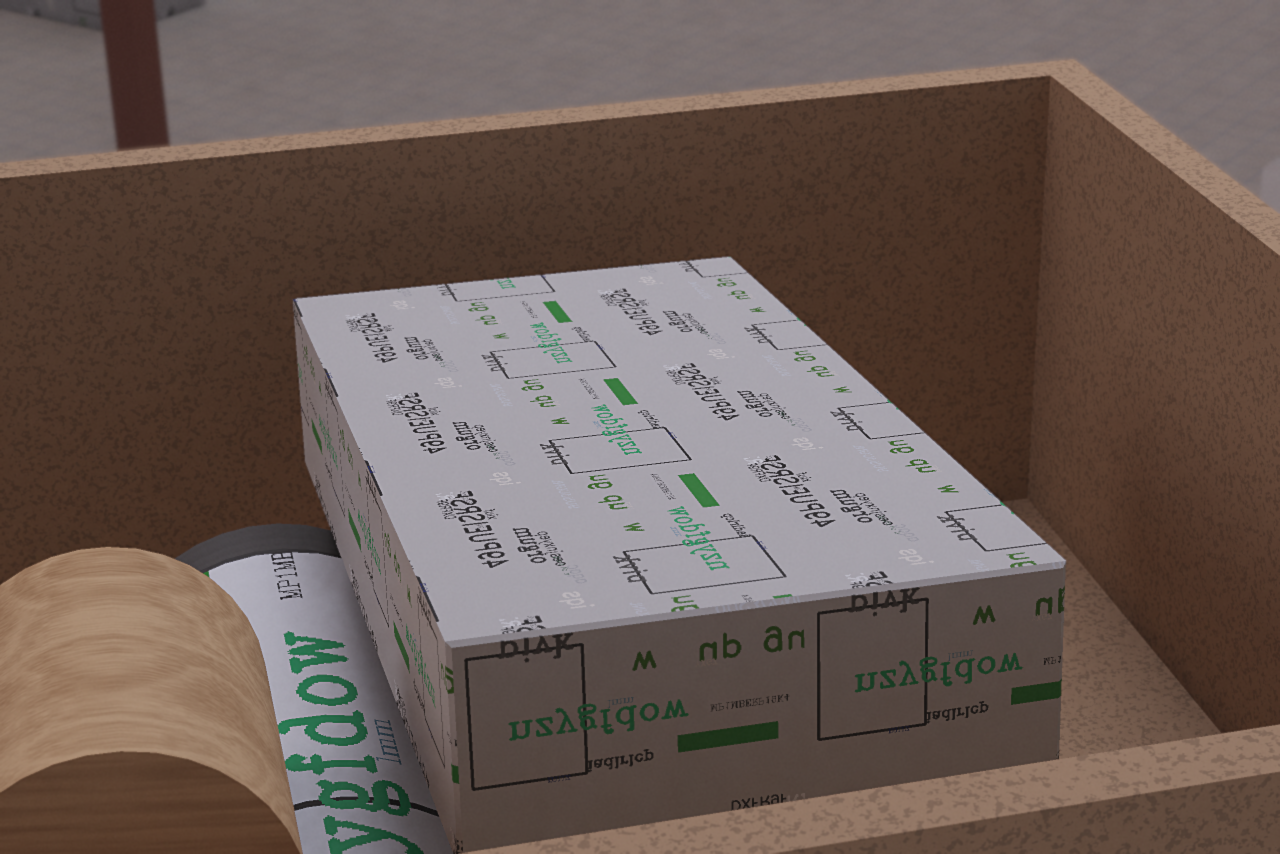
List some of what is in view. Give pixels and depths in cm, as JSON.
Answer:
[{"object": "box", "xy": [662, 554], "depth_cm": 39.3}]

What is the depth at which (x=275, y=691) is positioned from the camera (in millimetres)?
442

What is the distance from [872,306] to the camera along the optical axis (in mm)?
618

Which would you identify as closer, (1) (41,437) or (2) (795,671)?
(2) (795,671)

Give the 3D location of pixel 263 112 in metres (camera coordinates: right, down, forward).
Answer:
(-0.518, -0.433, 3.384)

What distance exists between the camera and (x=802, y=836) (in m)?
0.321

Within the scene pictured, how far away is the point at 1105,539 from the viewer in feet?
1.981

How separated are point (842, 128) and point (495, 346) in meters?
0.137

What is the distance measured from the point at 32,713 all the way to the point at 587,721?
82 millimetres

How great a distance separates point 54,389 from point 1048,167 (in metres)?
0.247

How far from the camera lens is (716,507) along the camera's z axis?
41.1 cm

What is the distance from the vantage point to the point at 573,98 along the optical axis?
11.189 feet

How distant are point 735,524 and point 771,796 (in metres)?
0.046

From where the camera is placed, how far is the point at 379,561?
0.432 metres

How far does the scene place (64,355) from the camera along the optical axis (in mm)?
573

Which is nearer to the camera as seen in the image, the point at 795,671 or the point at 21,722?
the point at 21,722

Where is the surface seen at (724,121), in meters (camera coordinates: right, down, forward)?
(0.020, -0.073, 0.587)

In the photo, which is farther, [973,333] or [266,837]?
[973,333]
